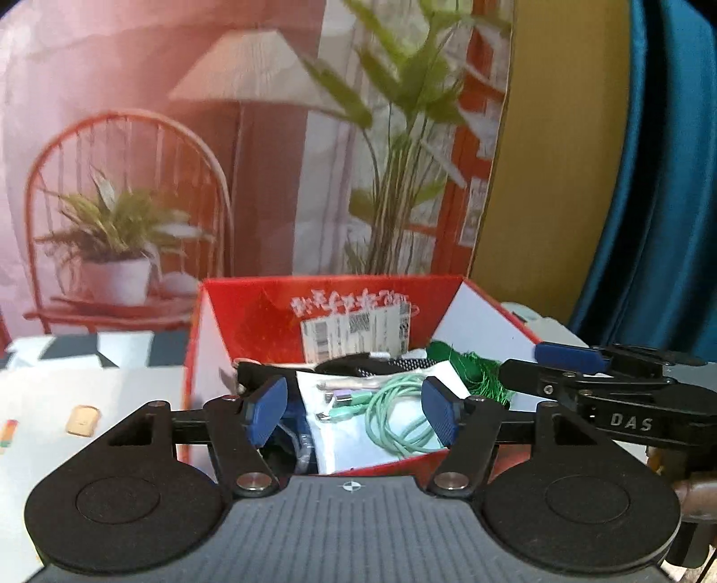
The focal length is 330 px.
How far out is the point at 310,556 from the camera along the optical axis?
0.132 ft

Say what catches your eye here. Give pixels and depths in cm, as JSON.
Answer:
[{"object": "table", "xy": [90, 390], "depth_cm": 29.0}, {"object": "printed backdrop", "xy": [134, 112], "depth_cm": 35.9}, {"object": "open red cardboard box", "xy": [331, 309], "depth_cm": 34.9}]

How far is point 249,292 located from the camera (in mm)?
314

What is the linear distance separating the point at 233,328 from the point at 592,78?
81.4 centimetres

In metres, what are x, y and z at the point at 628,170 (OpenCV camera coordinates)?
(0.559, -0.264, 0.471)

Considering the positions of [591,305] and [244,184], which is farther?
[591,305]

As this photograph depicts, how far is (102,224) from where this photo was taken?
42.0cm

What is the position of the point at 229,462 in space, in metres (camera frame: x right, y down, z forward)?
(-0.028, 0.036, 0.064)

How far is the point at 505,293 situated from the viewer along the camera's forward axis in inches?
26.99

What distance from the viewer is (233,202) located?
19.34 inches

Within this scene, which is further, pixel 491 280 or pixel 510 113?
pixel 491 280

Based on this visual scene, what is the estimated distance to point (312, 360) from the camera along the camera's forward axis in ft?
1.212

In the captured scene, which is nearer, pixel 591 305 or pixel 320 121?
pixel 320 121

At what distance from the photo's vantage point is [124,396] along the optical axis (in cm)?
30.0

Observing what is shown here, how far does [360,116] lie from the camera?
1.600 feet

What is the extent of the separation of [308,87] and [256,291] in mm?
341

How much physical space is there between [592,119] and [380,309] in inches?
24.78

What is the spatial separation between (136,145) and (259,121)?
0.643 ft
